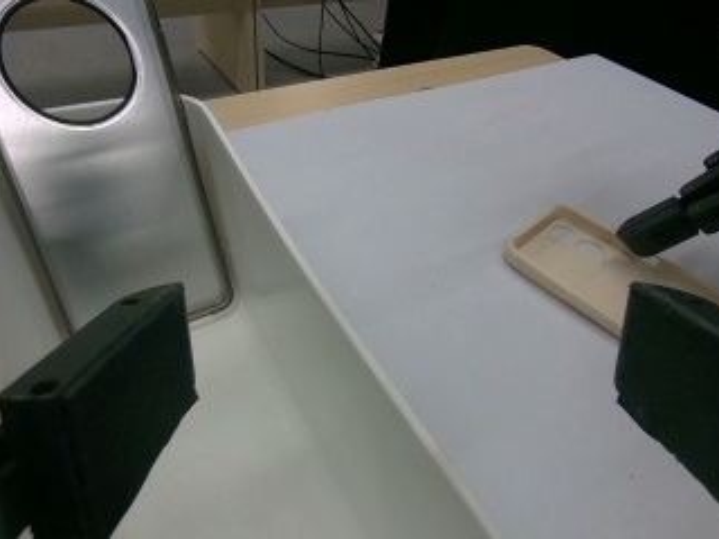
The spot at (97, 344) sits 7.2 cm from the camera.
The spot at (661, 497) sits 21.6 cm from the camera.
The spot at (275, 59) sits 202.1 cm from the camera.
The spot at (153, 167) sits 23.4 cm from the camera.
